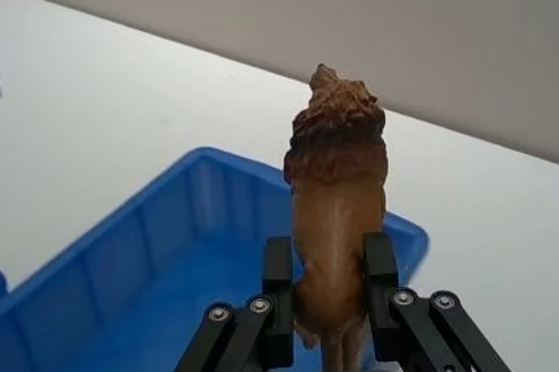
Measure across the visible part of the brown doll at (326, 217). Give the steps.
Physical size ≈ 2.7 cm
Edge pixels: (293, 217), (383, 217)
Size in the image = 383 - 293 = 90 px
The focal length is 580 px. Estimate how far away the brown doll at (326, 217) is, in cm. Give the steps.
Depth = focal length * physical size / size in the image = 580 * 2.7 / 90 = 17.4 cm
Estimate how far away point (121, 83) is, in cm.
62.9
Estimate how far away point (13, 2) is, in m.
0.811
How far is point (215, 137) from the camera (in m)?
0.549
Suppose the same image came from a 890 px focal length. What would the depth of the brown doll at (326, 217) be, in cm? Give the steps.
Depth = focal length * physical size / size in the image = 890 * 2.7 / 90 = 26.7 cm
